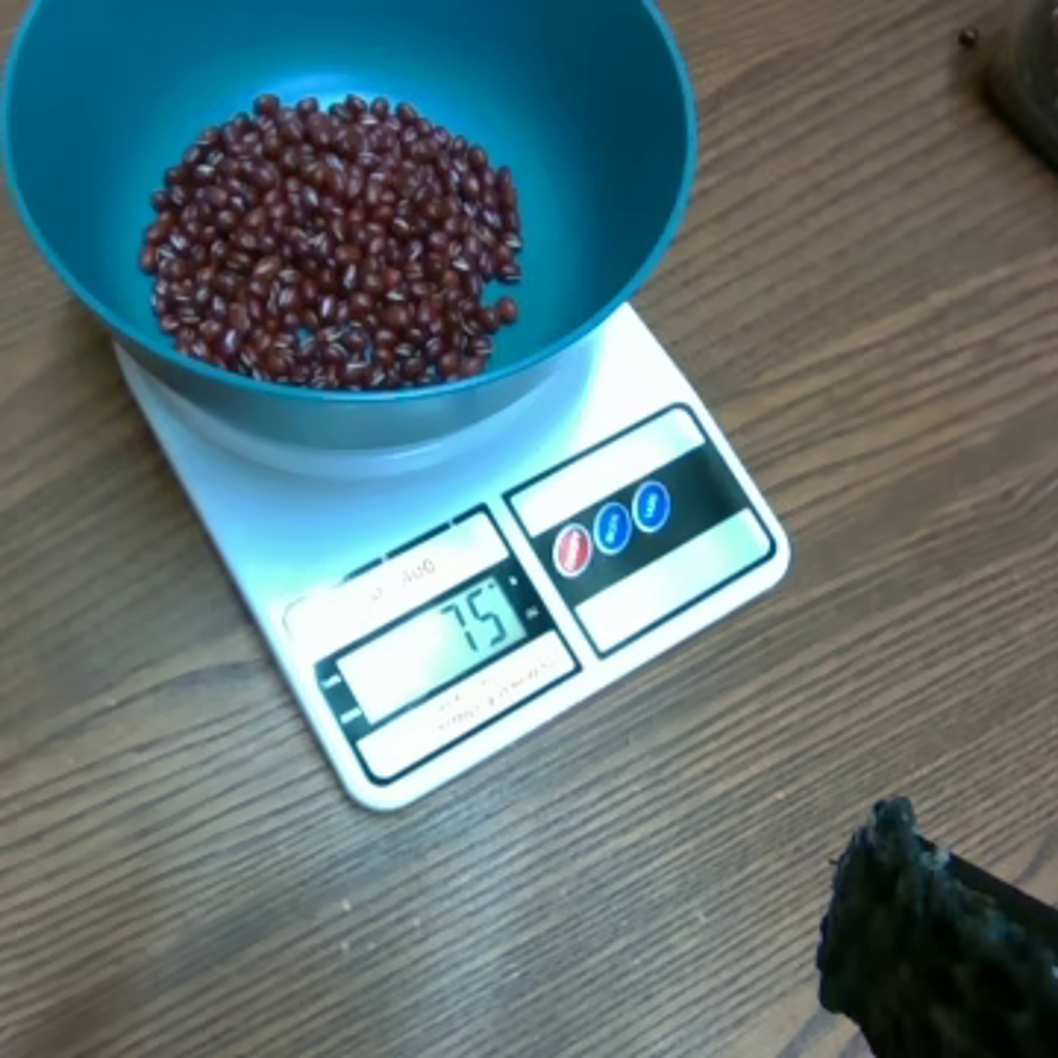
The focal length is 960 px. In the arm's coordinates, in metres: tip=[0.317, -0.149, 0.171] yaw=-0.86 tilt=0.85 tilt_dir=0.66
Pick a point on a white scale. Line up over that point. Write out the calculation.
White scale: pixel (474, 568)
Going straight down, the gripper lands at: (356, 906)
Gap right in the image ≈ 0.032 m
Gap up in the image ≈ 0.090 m
Image right, in the arm's axes = (cos(yaw), sin(yaw)) = (cos(-0.86), sin(-0.86)) = (0.652, -0.758)
Image up, in the arm's axes = (-sin(yaw), cos(yaw)) = (0.758, 0.652)
Move = gap right · image right + gap up · image up = 0.032 · (0.652, -0.758) + 0.090 · (0.758, 0.652) = (0.089, 0.034) m
New position = tip + move = (0.317, -0.149) + (0.089, 0.034) = (0.406, -0.115) m
Length of the move = √(0.089² + 0.034²) = 0.095 m
Lined up to begin with (within 0.02 m)? 0.095 ≥ 0.02, so no
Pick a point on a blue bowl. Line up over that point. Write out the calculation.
Blue bowl: pixel (548, 77)
Going straight down, the gripper lands at: (356, 906)
Gap right in the image ≈ 0.050 m
Gap up in the image ≈ 0.224 m
Image right, in the arm's axes = (cos(yaw), sin(yaw)) = (cos(-0.86), sin(-0.86)) = (0.652, -0.758)
Image up, in the arm's axes = (-sin(yaw), cos(yaw)) = (0.758, 0.652)
Move = gap right · image right + gap up · image up = 0.050 · (0.652, -0.758) + 0.224 · (0.758, 0.652) = (0.202, 0.108) m
New position = tip + move = (0.317, -0.149) + (0.202, 0.108) = (0.519, -0.041) m
Length of the move = √(0.202² + 0.108²) = 0.229 m
Lined up to begin with (within 0.02 m)? 0.229 ≥ 0.02, so no
